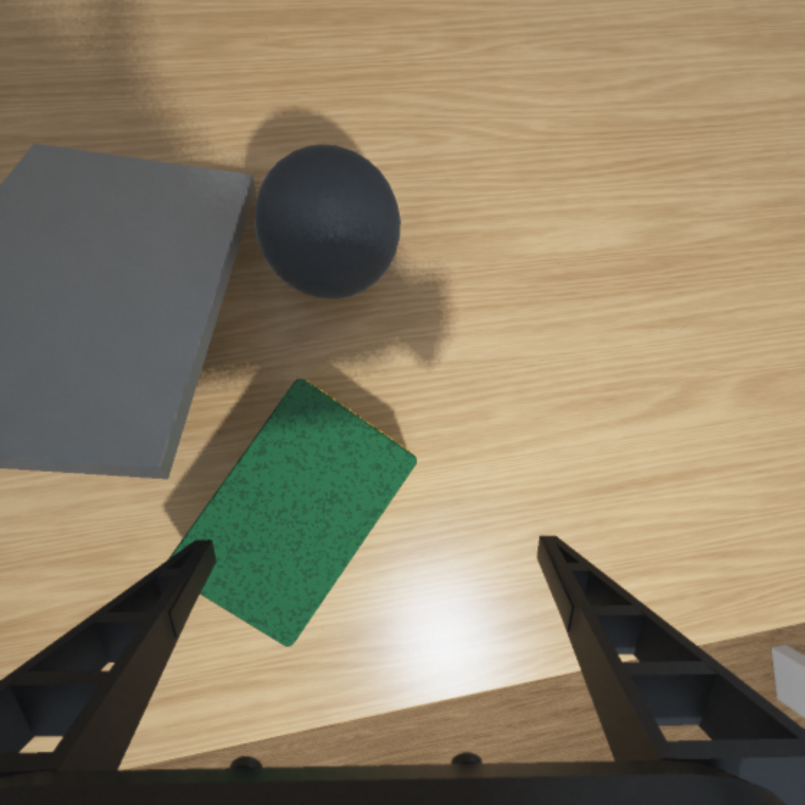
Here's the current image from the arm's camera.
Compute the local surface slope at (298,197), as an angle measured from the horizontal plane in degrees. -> 21 deg
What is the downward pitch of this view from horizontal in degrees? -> 83 deg
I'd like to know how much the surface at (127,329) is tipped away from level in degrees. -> 32 deg
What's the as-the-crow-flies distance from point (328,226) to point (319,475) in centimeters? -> 10.1 centimetres
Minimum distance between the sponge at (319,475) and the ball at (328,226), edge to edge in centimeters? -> 3.6 centimetres
